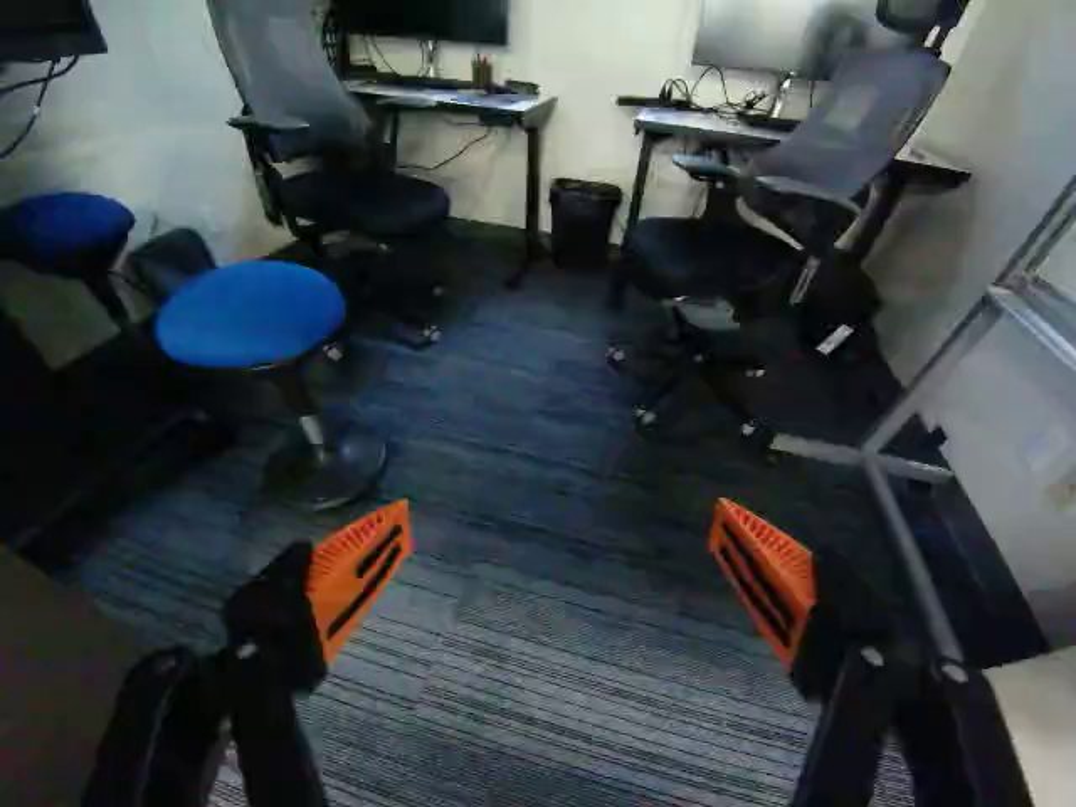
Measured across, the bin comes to 0.31 metres.
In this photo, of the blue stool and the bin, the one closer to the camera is the blue stool.
